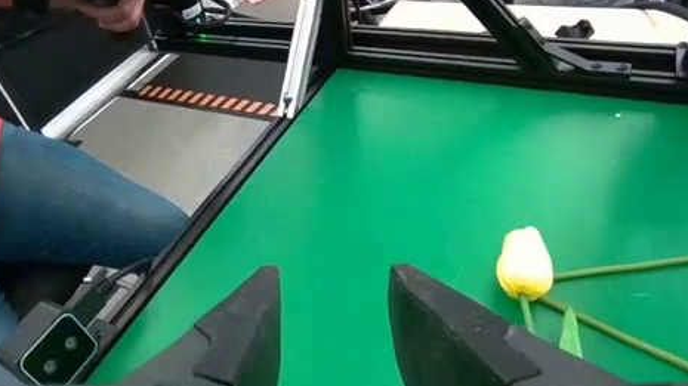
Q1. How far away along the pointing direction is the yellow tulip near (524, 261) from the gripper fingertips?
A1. 0.167 meters

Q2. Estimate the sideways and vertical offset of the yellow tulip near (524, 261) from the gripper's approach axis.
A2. right: 0.134 meters, down: 0.075 meters

